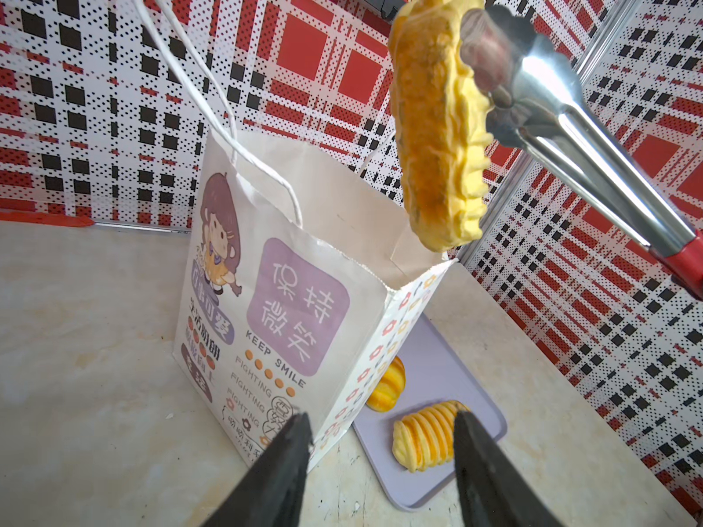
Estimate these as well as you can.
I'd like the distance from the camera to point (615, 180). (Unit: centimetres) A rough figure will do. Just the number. 16
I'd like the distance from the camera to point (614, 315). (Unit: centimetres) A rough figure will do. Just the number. 64
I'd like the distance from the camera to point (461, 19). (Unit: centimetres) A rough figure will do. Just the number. 15
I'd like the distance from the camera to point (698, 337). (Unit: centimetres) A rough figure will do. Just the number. 52
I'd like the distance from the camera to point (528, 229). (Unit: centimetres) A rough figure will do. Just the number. 82
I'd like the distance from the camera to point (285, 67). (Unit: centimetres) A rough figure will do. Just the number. 51
